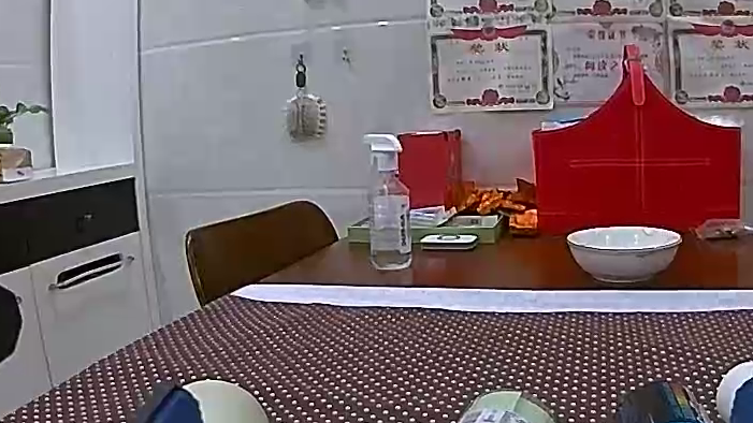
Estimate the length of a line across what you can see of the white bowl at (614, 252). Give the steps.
Actual span: about 14.5 cm
Edges: (573, 254), (675, 254)
Span in the image = 675 - 573 = 102 px
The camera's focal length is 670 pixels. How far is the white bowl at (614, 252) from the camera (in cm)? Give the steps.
Distance = focal length * actual span / span in the image = 670 * 14.5 / 102 = 95.2 cm
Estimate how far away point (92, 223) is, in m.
1.480
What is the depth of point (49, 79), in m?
1.702
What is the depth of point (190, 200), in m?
1.667
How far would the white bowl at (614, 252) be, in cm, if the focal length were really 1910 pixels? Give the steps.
Distance = focal length * actual span / span in the image = 1910 * 14.5 / 102 = 271.5 cm
